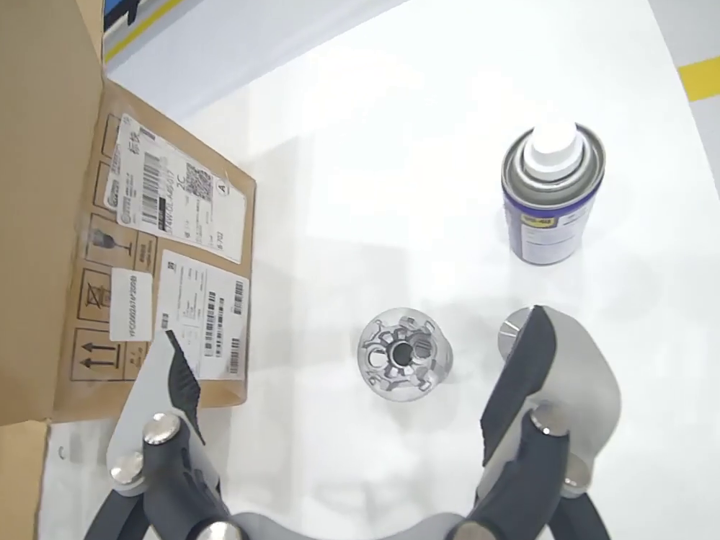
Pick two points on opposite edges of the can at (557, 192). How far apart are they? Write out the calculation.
True size ≈ 4.0 cm
Edges: (503, 192), (596, 192)
Apparent size = 596 - 503 = 93 px
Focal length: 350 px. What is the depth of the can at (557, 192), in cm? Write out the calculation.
Distance from the camera = focal length × true size / apparent size = 350 × 4.0 / 93 = 15.1 cm
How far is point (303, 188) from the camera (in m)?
0.342
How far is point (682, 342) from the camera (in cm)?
19.8
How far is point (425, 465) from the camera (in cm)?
25.5
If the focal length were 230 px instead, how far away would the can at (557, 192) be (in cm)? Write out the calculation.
Distance from the camera = focal length × true size / apparent size = 230 × 4.0 / 93 = 9.9 cm
